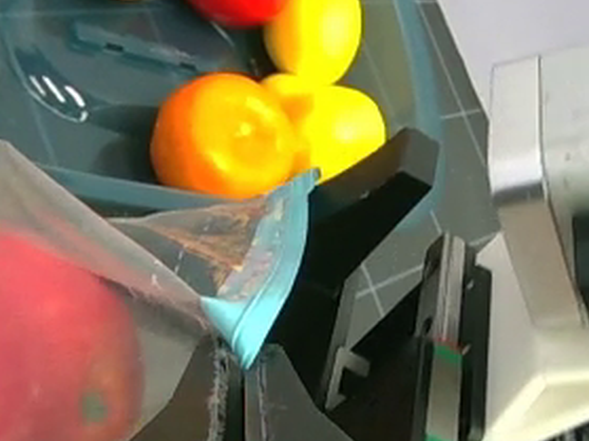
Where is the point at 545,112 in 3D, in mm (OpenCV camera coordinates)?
(46, -19, 153)

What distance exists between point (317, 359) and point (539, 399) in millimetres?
72

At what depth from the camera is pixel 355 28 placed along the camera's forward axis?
56.5 cm

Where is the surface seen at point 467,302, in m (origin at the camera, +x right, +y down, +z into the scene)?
(0.041, 0.020, 0.197)

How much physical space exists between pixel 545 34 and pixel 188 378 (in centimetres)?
71.8

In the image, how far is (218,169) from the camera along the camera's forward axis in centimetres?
43.9

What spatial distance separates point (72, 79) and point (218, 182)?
104mm

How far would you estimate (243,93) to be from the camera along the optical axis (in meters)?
0.46

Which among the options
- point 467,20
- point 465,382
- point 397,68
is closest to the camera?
point 465,382

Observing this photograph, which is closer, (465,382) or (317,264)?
(465,382)

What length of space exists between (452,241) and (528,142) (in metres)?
0.07

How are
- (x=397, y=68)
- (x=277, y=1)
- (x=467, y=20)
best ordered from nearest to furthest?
(x=277, y=1) → (x=397, y=68) → (x=467, y=20)

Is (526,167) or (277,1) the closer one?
(526,167)

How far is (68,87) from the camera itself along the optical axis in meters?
0.46

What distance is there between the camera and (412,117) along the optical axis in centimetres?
56.0

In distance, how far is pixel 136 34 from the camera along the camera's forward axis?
0.50m

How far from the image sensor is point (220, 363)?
130 mm

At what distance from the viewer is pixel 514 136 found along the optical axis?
5.95 inches

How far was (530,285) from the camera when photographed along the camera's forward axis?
15.7 cm

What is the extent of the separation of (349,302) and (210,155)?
0.697 feet

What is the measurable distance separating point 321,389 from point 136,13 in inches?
13.94

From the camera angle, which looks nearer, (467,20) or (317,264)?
(317,264)

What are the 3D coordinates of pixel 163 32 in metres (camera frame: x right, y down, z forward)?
(-0.082, -0.116, 0.518)
